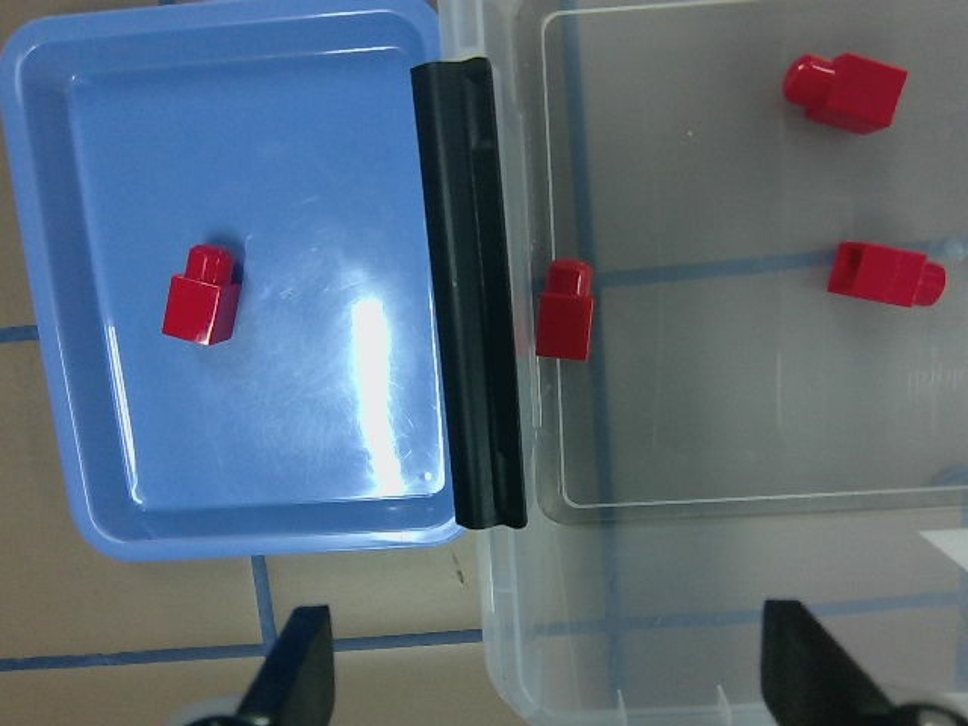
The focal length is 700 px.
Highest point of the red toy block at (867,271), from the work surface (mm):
39
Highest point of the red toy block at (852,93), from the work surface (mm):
36
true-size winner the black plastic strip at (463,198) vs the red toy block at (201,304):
black plastic strip
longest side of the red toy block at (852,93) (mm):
61
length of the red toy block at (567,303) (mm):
57
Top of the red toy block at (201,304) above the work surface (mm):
34
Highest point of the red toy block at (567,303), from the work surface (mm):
39
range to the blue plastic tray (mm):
428
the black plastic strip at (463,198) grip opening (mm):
28
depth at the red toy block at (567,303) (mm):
403
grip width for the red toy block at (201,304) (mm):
40
